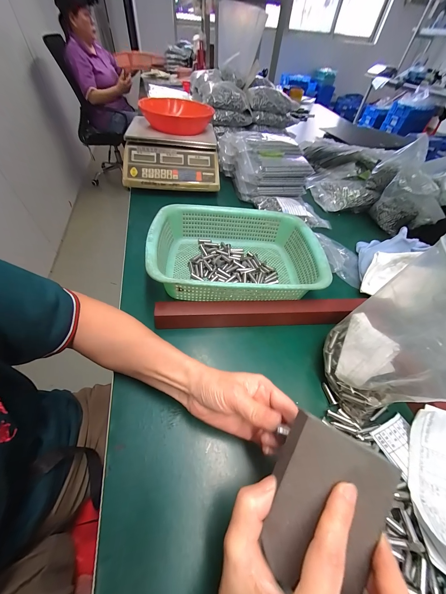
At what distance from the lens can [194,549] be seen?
0.20 m

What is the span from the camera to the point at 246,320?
346 mm

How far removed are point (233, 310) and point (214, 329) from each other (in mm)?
48

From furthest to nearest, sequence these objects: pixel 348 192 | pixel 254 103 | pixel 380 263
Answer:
1. pixel 254 103
2. pixel 348 192
3. pixel 380 263

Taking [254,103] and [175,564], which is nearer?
[175,564]

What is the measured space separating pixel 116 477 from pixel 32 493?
0.483 ft

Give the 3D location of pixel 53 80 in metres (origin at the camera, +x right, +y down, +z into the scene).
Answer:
(-0.986, -1.260, 1.256)

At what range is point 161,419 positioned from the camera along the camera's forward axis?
0.855 ft

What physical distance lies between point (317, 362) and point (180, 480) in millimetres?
241

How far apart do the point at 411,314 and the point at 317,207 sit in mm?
550

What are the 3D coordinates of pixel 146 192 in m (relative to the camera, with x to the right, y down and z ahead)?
(-0.207, -0.282, 0.584)

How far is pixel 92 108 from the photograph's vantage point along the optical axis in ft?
4.74

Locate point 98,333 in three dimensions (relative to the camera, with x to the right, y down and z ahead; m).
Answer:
(-0.152, 0.045, 0.264)

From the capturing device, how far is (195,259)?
0.43 m

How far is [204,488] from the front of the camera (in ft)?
0.74

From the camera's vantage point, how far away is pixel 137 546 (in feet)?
0.65

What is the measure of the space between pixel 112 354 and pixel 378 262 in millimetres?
467

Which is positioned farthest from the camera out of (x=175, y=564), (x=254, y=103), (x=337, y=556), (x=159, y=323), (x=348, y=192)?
(x=254, y=103)

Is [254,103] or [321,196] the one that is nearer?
[321,196]

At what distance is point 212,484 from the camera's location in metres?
0.23

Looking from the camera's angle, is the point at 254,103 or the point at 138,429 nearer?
the point at 138,429

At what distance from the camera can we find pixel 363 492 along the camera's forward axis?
14.7 cm

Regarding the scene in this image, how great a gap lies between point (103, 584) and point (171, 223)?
0.47 meters
